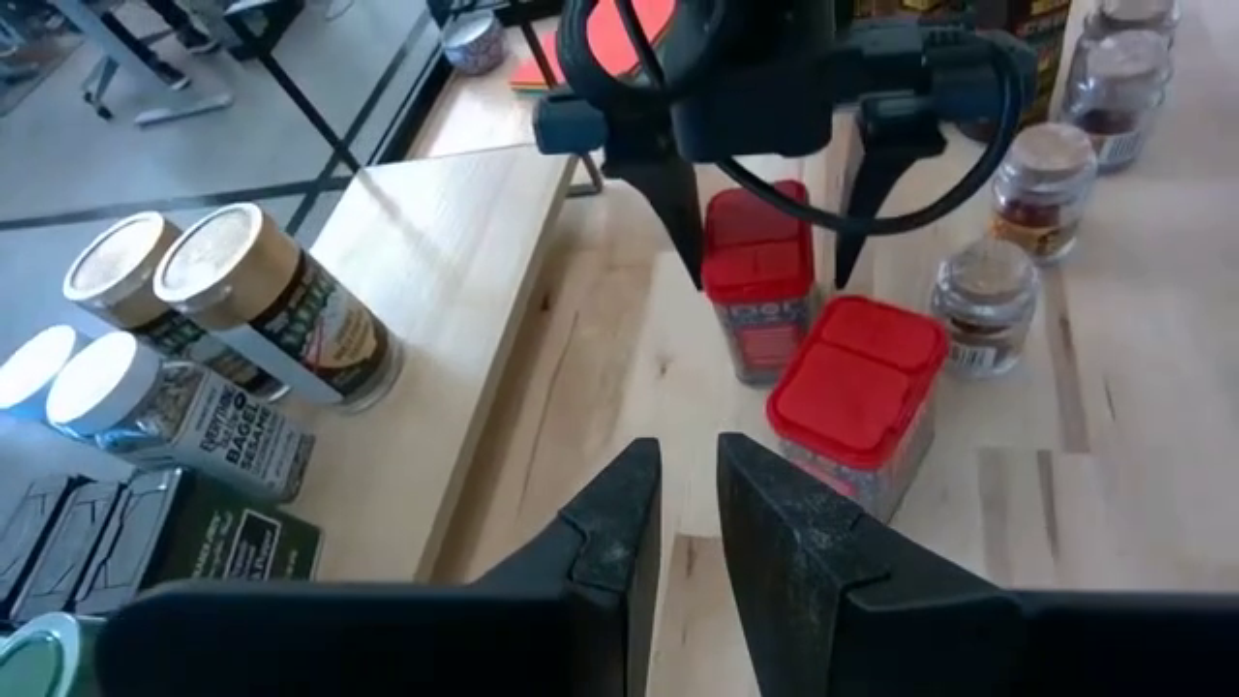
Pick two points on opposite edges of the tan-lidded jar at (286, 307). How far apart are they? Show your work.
Actual size ≈ 5.6 cm
Edge pixels: (251, 359), (318, 262)
Size in pixels = √((318 - 251)² + (359 - 262)²) = 118 px
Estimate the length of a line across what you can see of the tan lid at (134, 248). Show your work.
Actual size ≈ 5.4 cm
Edge pixels: (80, 302), (164, 219)
Size in pixels = √((164 - 80)² + (302 - 219)²) = 118 px
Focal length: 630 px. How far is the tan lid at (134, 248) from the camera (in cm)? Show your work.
Depth = focal length × actual size / size in pixels = 630 × 5.4 / 118 = 28.8 cm
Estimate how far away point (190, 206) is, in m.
2.61
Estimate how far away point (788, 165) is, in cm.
41.3
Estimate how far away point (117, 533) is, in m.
0.24
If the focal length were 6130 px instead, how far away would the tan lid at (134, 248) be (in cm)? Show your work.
Depth = focal length × actual size / size in pixels = 6130 × 5.4 / 118 = 280.5 cm
